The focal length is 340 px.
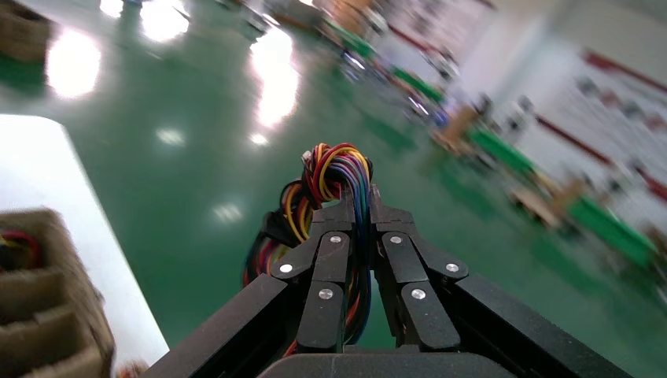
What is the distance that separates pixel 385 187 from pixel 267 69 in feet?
8.090

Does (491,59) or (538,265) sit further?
(491,59)

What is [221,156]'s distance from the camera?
2677 mm

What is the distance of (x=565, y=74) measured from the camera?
700.1 cm

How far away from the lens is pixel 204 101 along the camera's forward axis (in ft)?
10.551

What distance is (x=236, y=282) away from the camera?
1.865m

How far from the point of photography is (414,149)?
5412 millimetres

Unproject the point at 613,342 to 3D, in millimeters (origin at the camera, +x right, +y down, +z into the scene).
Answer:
(2927, 1588, 3584)

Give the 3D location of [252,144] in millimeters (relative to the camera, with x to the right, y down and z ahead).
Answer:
(-741, -424, 3057)

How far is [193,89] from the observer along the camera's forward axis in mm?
3291

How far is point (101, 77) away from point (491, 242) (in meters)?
4.197

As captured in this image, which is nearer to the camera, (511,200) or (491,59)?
(511,200)

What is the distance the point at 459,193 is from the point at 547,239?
5.371ft

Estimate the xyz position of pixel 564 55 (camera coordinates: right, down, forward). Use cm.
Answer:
(468.9, -280.7, 698.5)

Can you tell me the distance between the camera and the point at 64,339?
17.90 inches

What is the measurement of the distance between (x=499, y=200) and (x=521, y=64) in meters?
3.758

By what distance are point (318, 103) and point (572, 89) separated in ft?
18.348

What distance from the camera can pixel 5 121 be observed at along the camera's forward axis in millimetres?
964

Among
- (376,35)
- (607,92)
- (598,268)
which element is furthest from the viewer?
(376,35)

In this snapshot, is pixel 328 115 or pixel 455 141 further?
pixel 455 141

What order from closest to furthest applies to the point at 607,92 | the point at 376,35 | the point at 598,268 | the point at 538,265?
1. the point at 538,265
2. the point at 598,268
3. the point at 607,92
4. the point at 376,35

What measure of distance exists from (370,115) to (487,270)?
3.141 meters

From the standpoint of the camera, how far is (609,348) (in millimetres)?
3441
